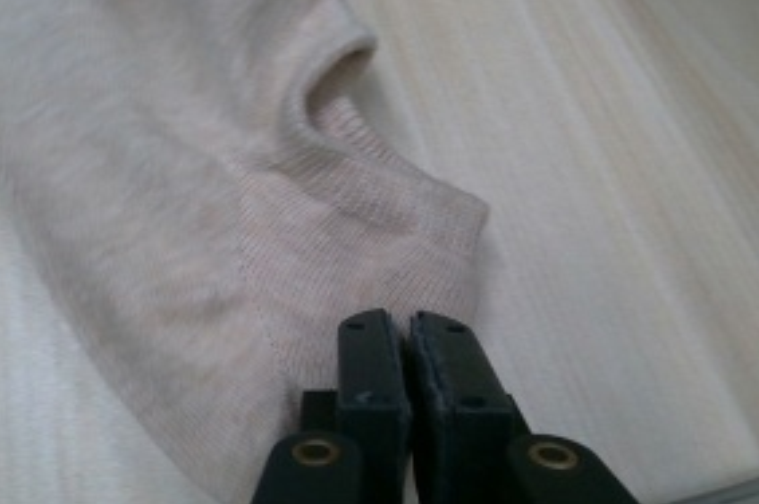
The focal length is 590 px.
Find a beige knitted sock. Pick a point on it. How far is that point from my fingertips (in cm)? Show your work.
Where the fingertips would meet: pixel (389, 350), depth ≈ 11.2 cm
Beige knitted sock: pixel (226, 221), depth ≈ 11.5 cm
Ahead = object depth - fingertip depth = 11.5 - 11.2 = 0.3 cm
Right of the fingertips ≈ -3.2 cm
Down from the fingertips ≈ -2.5 cm
Straight-line distance = sqrt(ahead^2 + right^2 + down^2) = sqrt(0.3^2 + (-3.2)^2 + (-2.5)^2) = 4.1 cm
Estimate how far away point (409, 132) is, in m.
0.136
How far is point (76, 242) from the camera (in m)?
0.114
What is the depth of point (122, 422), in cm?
10.9
